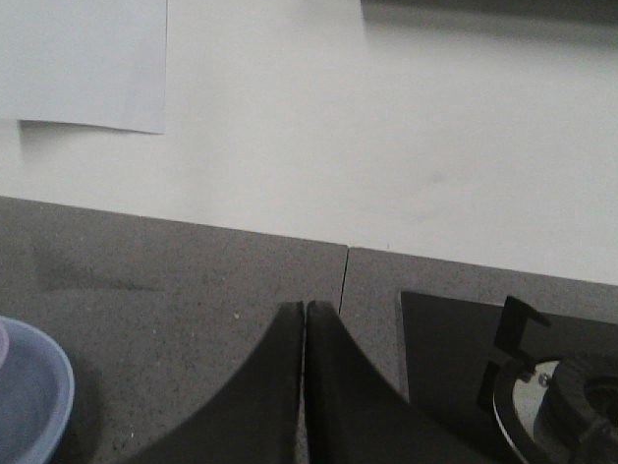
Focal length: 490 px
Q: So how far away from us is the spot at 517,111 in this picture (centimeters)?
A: About 53.3 centimeters.
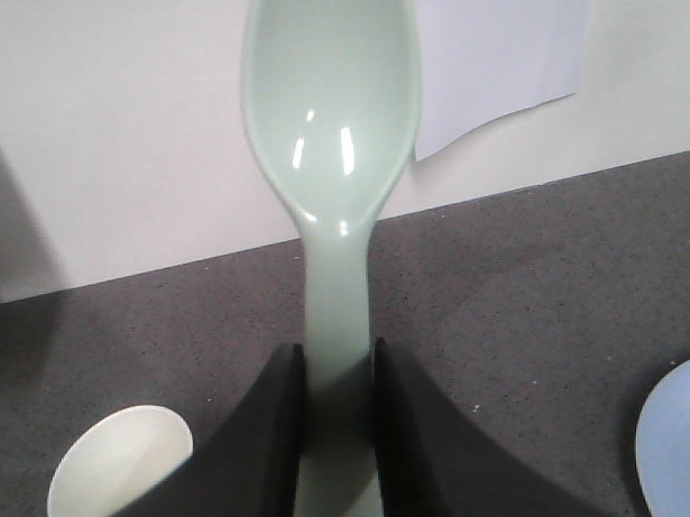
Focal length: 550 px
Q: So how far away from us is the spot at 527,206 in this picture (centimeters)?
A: About 66.3 centimeters.
